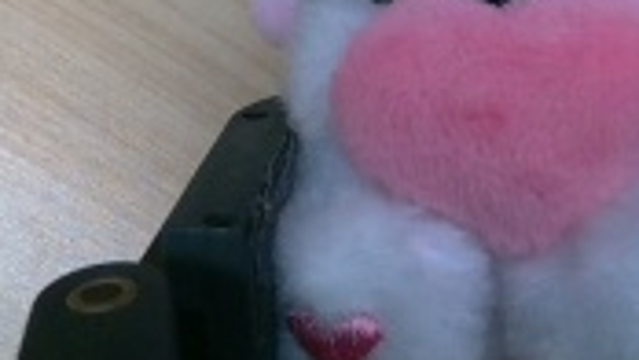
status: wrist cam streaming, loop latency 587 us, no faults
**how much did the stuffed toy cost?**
can't tell from the photo

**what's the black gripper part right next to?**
It's right next to the grey and pink stuffed toy.

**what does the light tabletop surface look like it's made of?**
wood or wood-look laminate

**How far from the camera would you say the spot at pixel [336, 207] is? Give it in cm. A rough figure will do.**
The spot at pixel [336, 207] sits about 8 centimeters away.

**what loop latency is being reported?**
The reported loop latency is 587 us.

